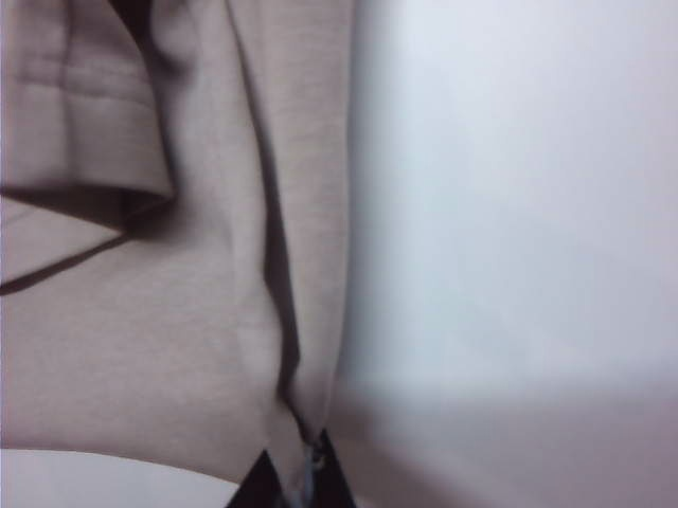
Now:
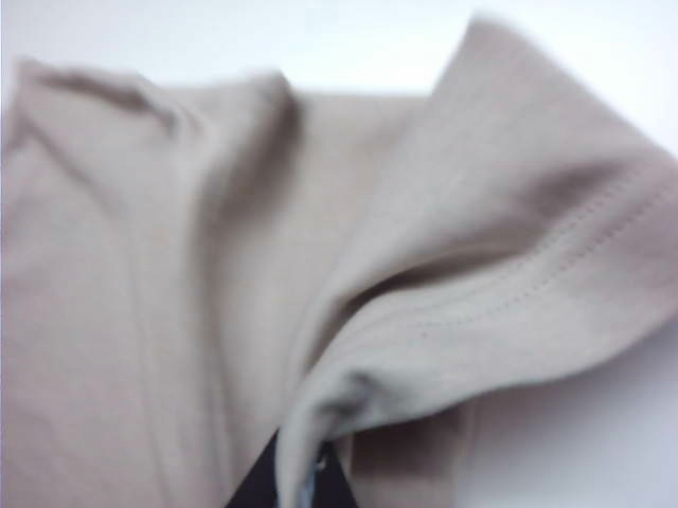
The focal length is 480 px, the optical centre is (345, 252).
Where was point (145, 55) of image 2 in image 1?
out of view
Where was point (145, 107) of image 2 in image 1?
out of view
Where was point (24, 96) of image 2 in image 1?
out of view
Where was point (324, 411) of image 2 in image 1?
moved
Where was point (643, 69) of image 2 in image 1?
out of view
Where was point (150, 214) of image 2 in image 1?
out of view
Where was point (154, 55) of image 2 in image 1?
out of view
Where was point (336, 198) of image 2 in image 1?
out of view
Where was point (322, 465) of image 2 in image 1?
on the gripper
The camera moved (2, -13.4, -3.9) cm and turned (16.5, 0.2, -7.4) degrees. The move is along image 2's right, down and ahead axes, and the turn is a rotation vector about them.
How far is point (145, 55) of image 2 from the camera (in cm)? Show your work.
In image 1: out of view, so can't triangulate
Depth ≈ 23.1 cm
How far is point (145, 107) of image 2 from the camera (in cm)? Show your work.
In image 1: out of view, so can't triangulate
Depth ≈ 21.3 cm
